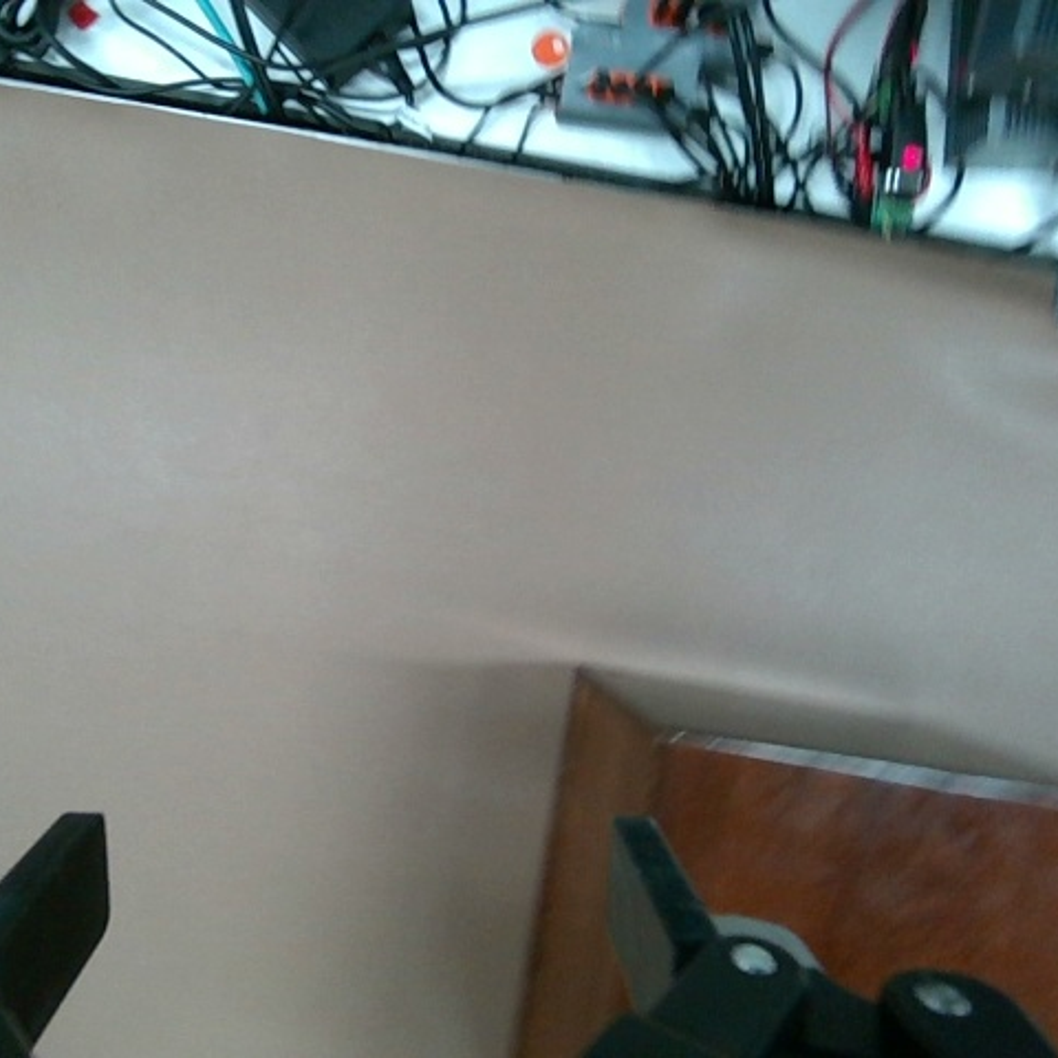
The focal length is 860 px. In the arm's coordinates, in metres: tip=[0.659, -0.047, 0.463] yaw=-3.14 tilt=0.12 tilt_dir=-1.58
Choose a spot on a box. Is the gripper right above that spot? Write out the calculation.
Box: at (845, 907)
Where the gripper would land: (398, 642)
Gap right in the picture ≈ 0.223 m
Gap up in the picture ≈ -0.116 m
Picture right, in the arm's axes = (cos(yaw), sin(yaw)) = (cos(-3.14), sin(-3.14)) = (-1.000, -0.002)
Picture up, in the arm's axes = (-sin(yaw), cos(yaw)) = (0.002, -1.000)
Move = gap right × picture right + gap up × picture up = 0.223 × (-1.000, -0.002) + (-0.116) × (0.002, -1.000) = (-0.223, 0.116) m
New position = tip + move = (0.659, -0.047) + (-0.223, 0.116) = (0.436, 0.069) m
Length of the move = √((-0.223)² + 0.116²) = 0.251 m
Lined up (within 0.02 m)? 0.251 ≥ 0.02, so no
